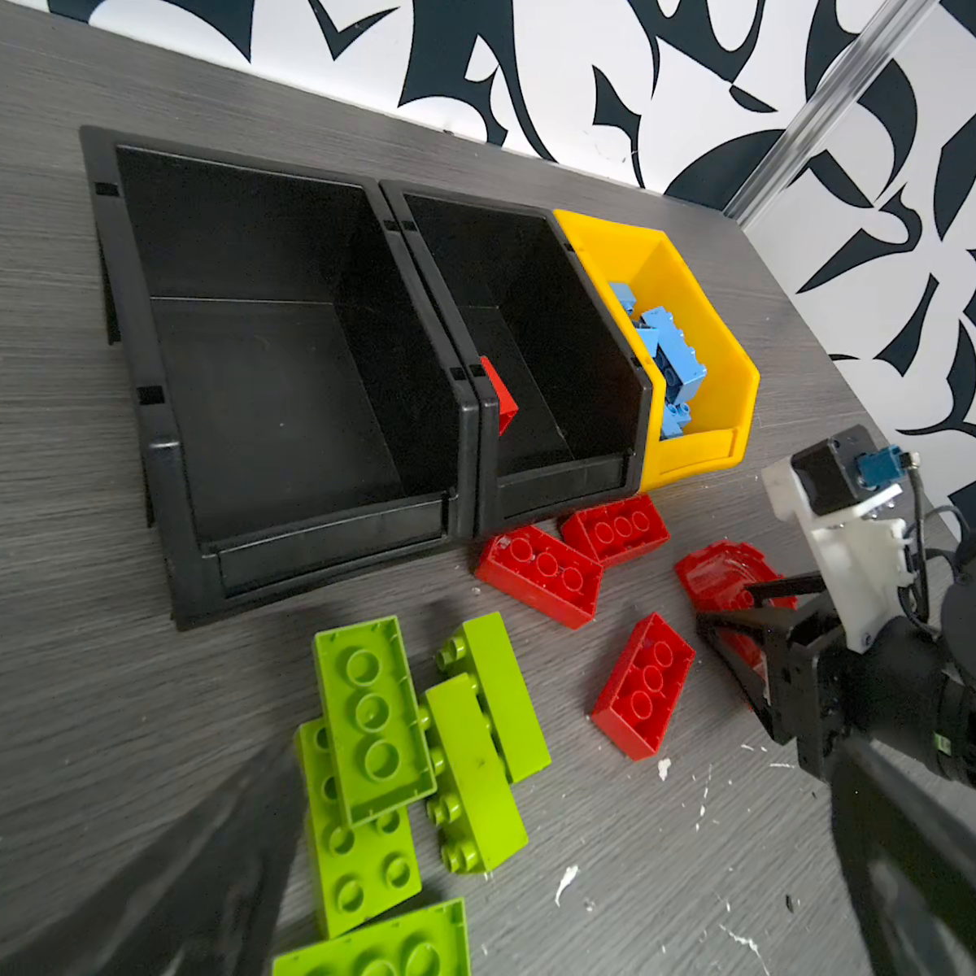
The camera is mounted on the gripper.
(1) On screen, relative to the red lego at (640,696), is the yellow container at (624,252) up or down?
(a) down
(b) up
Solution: b
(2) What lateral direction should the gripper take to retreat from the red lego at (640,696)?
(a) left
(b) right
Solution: a
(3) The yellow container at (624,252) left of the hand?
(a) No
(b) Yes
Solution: a
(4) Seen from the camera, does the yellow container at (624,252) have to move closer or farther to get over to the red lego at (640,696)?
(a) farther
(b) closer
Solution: b
